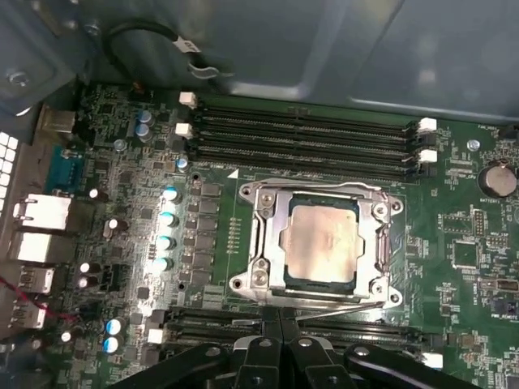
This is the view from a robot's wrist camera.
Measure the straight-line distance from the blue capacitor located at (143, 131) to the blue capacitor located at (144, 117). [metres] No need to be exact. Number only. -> 0.01
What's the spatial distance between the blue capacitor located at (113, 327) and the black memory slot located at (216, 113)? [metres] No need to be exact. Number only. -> 0.14
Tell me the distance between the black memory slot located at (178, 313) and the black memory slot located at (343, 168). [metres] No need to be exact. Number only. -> 0.13
